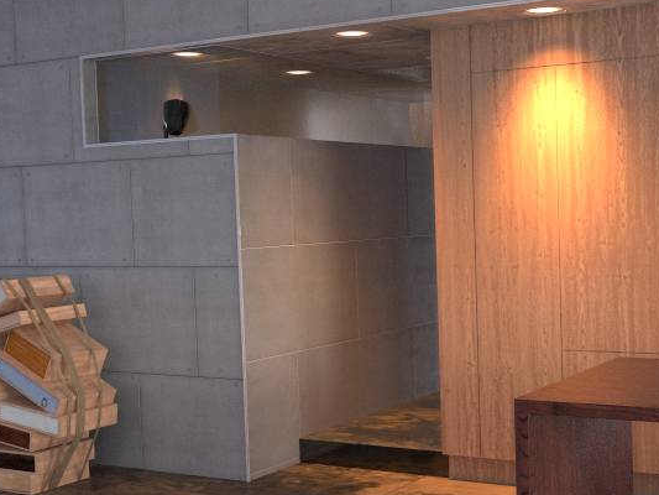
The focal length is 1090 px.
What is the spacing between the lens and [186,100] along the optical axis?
711 cm

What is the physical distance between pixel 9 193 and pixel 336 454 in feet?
9.70

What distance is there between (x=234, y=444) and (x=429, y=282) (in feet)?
8.31

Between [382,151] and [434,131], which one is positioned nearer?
[434,131]

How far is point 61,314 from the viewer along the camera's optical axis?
23.0 feet

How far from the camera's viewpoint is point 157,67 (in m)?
7.22

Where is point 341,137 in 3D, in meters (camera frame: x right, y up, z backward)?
(0.09, 0.80, -8.09)

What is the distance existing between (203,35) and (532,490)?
398 centimetres

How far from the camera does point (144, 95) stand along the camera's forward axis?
24.0 ft

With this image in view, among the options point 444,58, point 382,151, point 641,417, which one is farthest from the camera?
point 382,151

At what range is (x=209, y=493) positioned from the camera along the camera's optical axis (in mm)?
6595

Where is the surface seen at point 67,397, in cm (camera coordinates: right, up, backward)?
(-155, -90, -670)

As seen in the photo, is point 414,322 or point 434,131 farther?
point 414,322

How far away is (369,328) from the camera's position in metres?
8.00

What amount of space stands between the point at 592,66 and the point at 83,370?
3.64m

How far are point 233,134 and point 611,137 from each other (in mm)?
2291

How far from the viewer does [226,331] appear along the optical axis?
687 centimetres

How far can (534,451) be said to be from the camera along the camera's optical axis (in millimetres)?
3901

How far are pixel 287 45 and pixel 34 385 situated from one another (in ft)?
8.55

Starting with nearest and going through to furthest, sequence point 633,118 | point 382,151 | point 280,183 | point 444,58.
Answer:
point 633,118, point 444,58, point 280,183, point 382,151

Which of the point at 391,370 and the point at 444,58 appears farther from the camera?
the point at 391,370

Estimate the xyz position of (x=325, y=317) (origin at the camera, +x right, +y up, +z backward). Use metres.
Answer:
(-0.02, -0.48, -7.55)

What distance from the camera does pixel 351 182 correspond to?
7.84 m
